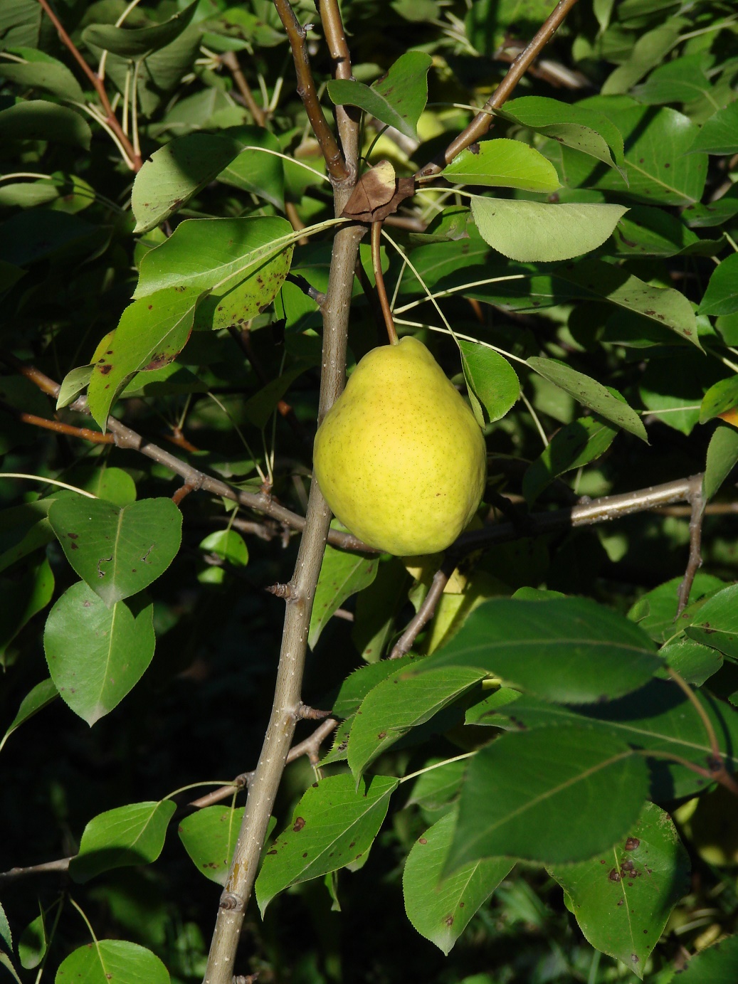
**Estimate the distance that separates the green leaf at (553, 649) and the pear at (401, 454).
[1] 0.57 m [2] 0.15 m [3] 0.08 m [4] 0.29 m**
2

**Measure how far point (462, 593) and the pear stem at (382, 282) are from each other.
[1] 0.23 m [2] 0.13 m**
1

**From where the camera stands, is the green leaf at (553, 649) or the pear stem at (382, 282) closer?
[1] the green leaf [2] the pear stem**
1

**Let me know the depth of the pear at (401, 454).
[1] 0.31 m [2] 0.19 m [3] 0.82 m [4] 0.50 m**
4

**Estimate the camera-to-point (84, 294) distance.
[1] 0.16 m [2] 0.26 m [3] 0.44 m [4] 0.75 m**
4

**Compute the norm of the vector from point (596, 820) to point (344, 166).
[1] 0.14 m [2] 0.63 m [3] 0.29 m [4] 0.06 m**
3

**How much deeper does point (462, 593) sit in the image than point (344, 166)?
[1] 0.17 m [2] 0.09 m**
1

